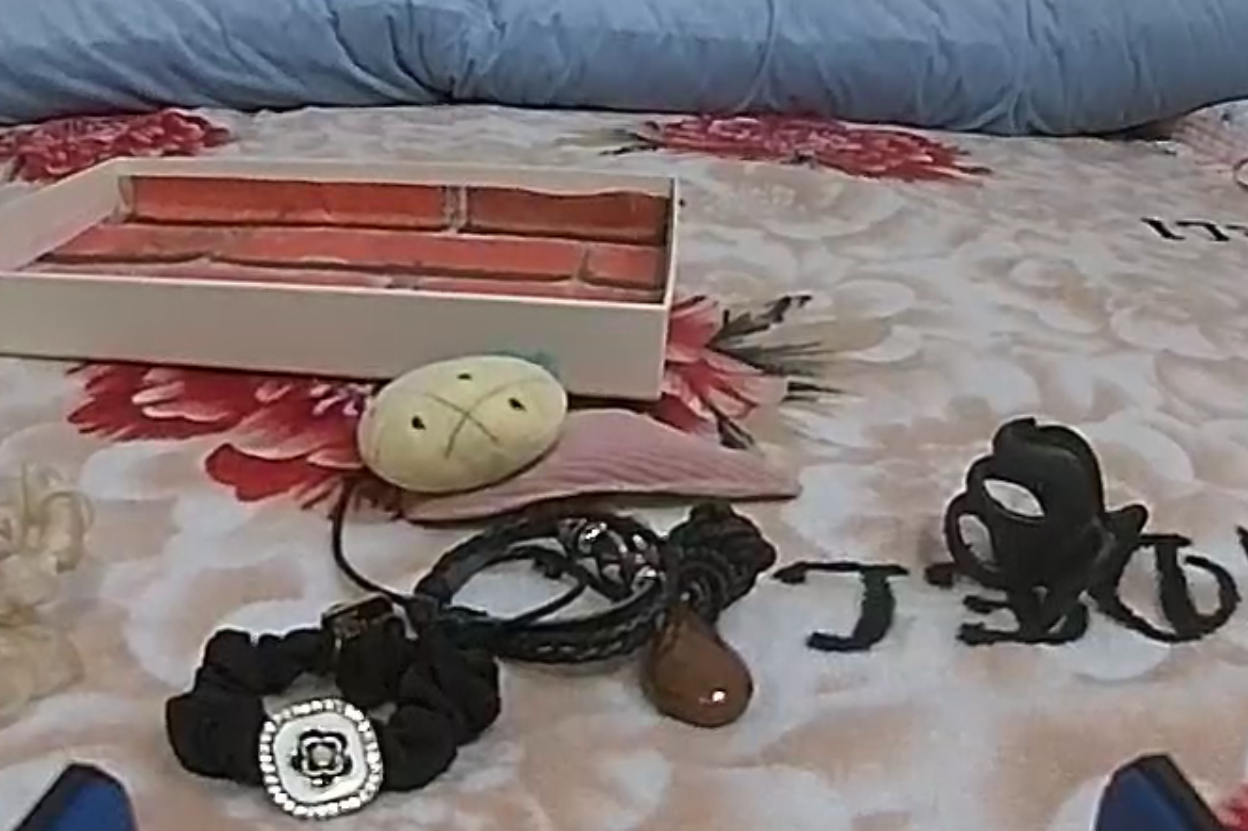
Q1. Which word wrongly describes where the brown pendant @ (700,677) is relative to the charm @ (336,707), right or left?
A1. Left

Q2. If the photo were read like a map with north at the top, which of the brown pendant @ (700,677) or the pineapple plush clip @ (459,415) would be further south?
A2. The brown pendant

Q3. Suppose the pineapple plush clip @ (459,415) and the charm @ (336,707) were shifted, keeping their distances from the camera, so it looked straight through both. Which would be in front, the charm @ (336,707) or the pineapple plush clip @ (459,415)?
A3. The charm

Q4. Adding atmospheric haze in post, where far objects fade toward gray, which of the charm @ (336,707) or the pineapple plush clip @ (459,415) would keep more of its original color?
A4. The charm

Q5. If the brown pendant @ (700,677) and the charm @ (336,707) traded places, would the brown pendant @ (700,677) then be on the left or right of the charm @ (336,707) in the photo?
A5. Left

